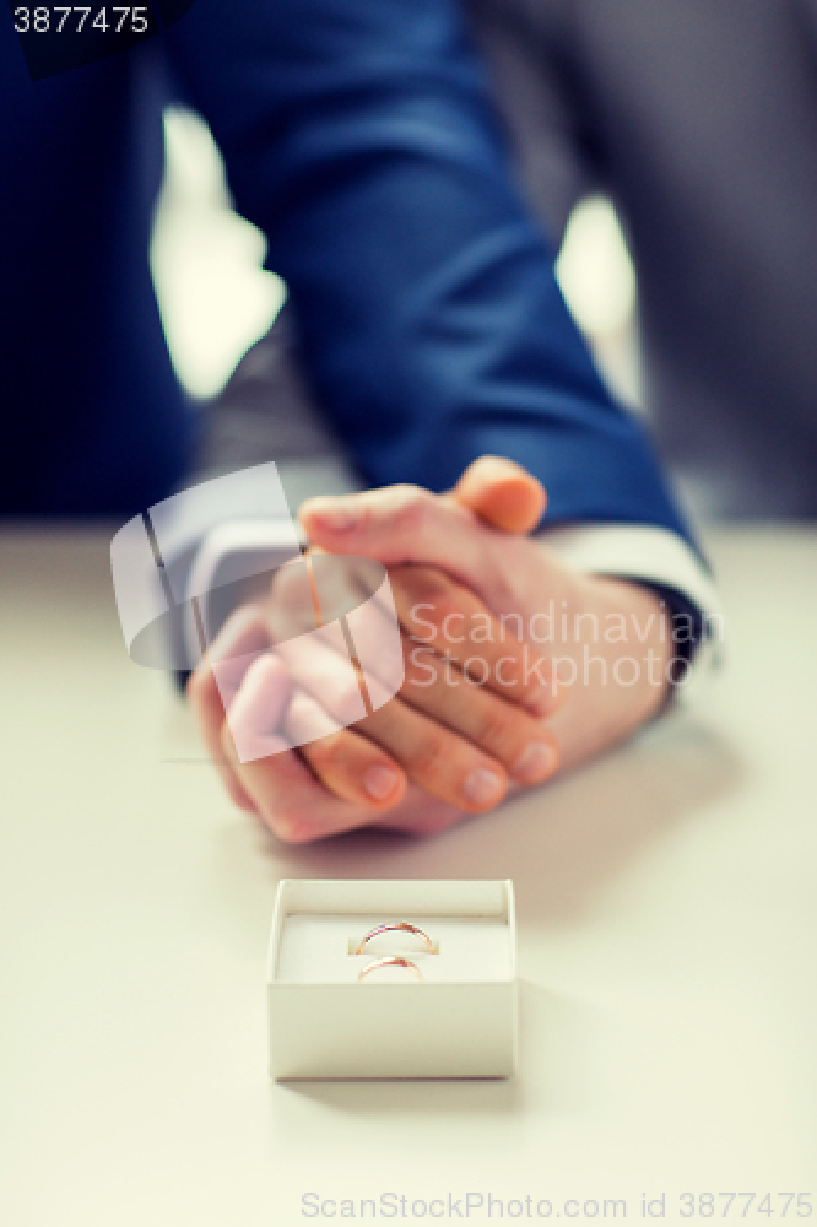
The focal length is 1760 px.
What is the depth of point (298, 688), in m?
0.518
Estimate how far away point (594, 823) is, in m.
0.525
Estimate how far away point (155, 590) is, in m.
0.497
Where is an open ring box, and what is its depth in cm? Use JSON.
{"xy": [393, 992], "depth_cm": 42.3}
